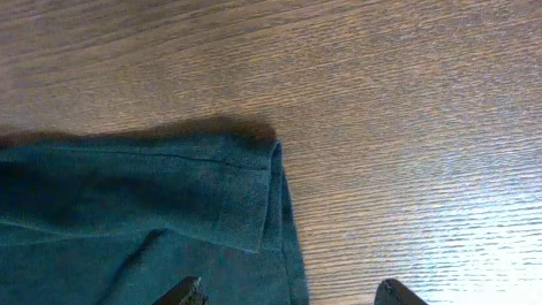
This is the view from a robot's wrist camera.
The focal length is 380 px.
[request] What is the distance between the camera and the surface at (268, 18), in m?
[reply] 0.177 m.
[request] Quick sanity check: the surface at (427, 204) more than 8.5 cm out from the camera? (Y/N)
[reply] Y.
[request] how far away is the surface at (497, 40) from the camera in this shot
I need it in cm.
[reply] 15.9 cm.
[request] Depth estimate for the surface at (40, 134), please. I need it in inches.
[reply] 8.5 in.
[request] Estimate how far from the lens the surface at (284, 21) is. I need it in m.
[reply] 0.176 m.
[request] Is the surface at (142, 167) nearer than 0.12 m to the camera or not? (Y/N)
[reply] N.
